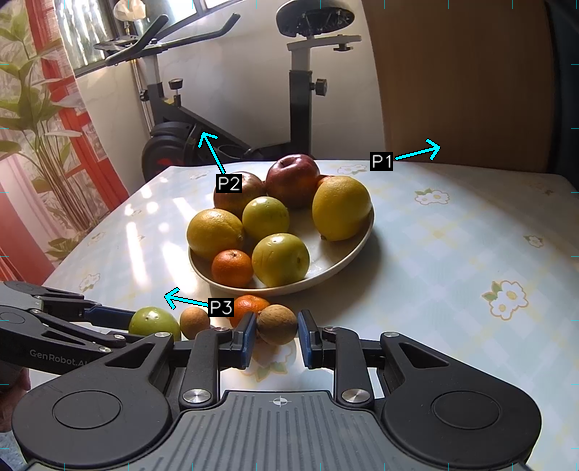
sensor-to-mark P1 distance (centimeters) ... 36.1
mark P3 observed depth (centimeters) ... 27.2
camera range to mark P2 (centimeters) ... 89.5
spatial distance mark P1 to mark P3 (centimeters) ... 45.0
